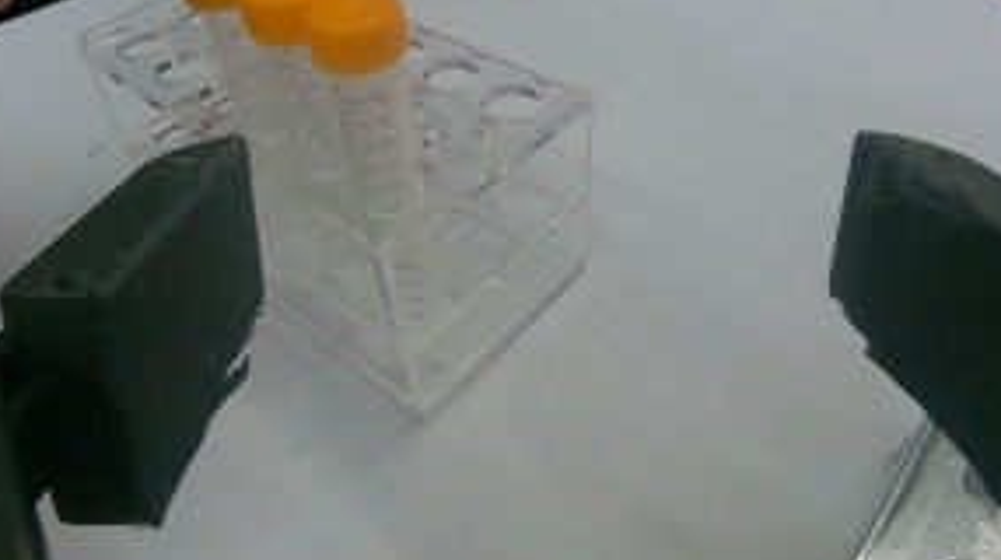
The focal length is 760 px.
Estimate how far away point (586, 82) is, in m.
0.34
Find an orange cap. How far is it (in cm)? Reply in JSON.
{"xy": [355, 29], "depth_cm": 15.1}
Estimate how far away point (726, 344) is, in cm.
23.4
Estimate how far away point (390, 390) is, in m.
0.23
